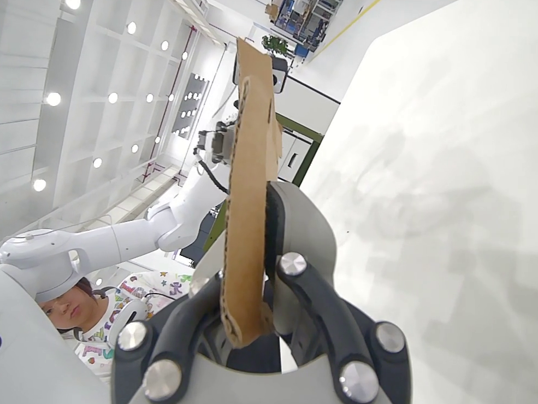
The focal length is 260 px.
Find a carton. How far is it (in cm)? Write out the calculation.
Pixel: (248, 168)
Opposite edges: (243, 346), (260, 52)
Span in the image = sqrt((260 - 243)^2 + (346 - 52)^2) = 294 px
Physical span: about 11.1 cm
Depth = focal length * physical span / span in the image = 260 * 11.1 / 294 = 9.8 cm
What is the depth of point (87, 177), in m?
5.269
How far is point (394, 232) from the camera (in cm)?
29.1
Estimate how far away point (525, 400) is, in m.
0.124
